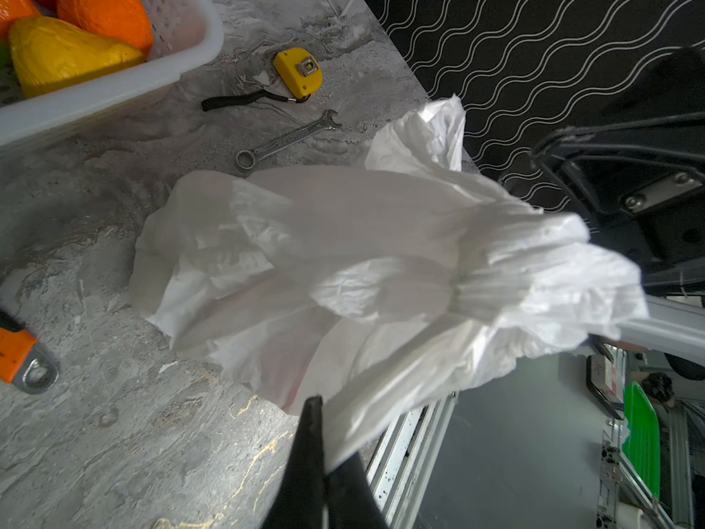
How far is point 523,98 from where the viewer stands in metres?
0.536

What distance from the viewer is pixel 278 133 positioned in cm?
36.0

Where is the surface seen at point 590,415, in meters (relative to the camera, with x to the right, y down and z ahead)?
(0.484, 0.288, 0.672)

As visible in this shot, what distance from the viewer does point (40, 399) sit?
20.6 centimetres

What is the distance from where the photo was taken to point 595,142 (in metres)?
0.149

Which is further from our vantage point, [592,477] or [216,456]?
[592,477]

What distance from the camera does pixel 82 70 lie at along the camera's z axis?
7.35 inches

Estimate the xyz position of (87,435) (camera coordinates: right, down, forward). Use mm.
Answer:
(-206, 124, 219)

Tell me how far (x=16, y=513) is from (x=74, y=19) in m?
0.343

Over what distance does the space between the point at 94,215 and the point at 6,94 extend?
10.2 centimetres

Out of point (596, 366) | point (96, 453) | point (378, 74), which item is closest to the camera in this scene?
point (96, 453)

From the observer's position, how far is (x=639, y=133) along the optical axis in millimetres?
148

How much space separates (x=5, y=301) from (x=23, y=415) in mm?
79

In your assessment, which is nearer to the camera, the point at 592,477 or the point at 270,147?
the point at 270,147

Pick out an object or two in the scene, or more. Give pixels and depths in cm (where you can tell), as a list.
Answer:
- white plastic bag [324,256]
- yellow tape measure [299,73]: 36.8 cm
- wrench [287,137]: 36.5 cm

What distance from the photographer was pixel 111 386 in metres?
0.232

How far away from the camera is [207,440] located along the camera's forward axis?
0.266 metres

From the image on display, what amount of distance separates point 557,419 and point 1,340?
0.778m
